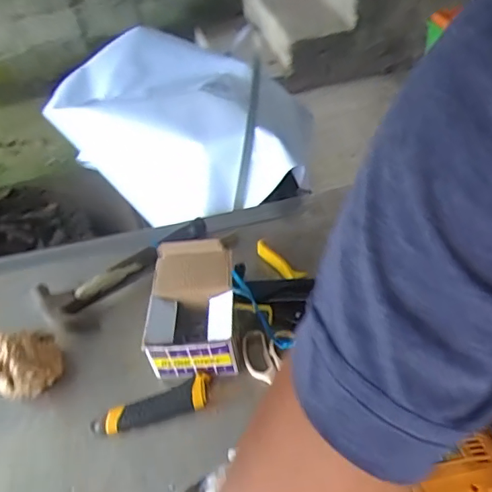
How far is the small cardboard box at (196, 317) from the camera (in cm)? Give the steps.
Opposite edges: (190, 241), (190, 375)
True span ≈ 18.5 cm
Apparent span = 375 − 241 = 134 px
Focal length ≈ 470 px
Distance from the camera = focal length × true span ÷ apparent span = 470 × 18.5 ÷ 134 = 64.9 cm
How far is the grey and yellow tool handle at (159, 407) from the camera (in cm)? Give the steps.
Opposite edges: (91, 429), (212, 379)
True span ≈ 16.4 cm
Apparent span = √((212 − 91)² + (429 − 379)²) = 131 px
Distance from the camera = focal length × true span ÷ apparent span = 470 × 16.4 ÷ 131 = 58.8 cm
